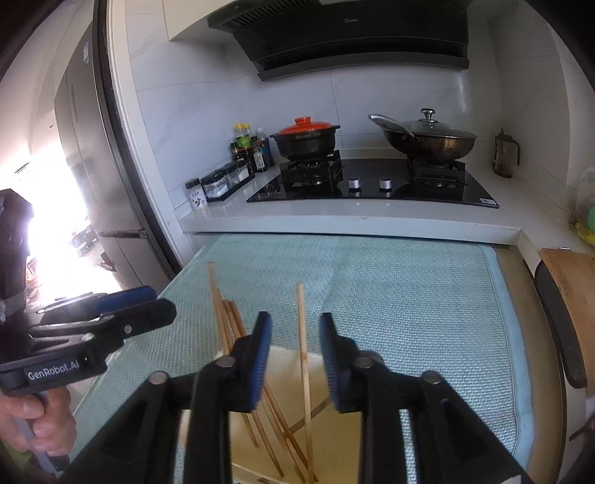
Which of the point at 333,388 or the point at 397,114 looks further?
the point at 397,114

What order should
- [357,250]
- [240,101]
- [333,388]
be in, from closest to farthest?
[333,388]
[357,250]
[240,101]

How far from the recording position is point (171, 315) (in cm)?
12.8

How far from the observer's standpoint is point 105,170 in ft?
2.099

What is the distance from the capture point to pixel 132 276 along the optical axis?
114.7 cm

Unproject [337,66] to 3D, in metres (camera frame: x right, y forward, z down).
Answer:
(0.175, 0.660, -0.757)

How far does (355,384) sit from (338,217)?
0.470 metres

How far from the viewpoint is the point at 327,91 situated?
77.8 cm

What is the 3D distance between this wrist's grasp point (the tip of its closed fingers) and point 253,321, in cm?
27.8

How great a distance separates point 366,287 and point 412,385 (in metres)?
0.346

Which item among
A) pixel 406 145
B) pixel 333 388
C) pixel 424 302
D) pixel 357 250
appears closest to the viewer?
pixel 333 388

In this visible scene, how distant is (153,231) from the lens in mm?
718

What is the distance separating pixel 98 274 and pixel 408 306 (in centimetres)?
236.7

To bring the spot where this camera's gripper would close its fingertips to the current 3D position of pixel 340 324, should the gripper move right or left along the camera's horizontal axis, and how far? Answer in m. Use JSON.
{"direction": "right", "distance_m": 0.073}

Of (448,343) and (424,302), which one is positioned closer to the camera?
(448,343)

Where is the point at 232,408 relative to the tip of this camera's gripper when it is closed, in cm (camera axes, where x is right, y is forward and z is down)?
(-2.2, -6.6, 1.4)

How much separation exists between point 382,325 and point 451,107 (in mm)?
924

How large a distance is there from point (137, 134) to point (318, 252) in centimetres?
64.8

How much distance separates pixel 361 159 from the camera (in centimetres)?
86.7

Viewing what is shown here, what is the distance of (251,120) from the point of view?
0.963 metres

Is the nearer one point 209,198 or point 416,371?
point 416,371

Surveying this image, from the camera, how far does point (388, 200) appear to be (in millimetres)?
524

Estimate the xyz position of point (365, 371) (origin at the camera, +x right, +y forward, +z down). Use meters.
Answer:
(0.025, 0.070, 0.039)

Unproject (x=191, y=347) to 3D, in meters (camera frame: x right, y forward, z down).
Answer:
(-0.183, 0.359, 0.160)

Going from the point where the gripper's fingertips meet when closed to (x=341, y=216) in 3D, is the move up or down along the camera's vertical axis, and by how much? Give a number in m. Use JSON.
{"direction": "up", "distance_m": 0.129}

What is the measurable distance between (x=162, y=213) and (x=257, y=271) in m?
0.427

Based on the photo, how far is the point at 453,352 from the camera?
0.250m
